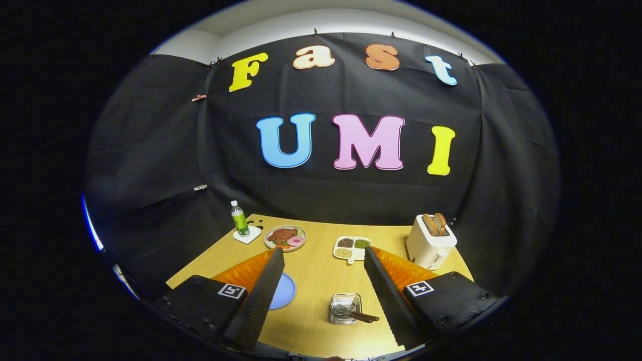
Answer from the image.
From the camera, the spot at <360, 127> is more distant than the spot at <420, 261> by thirty-two centimetres.
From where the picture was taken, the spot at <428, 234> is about forty-five centimetres away.
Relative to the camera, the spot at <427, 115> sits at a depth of sixty-seven centimetres.
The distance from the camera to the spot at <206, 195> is one hundred centimetres.
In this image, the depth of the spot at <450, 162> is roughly seventy-two centimetres.
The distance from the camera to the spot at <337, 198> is eighty-nine centimetres.
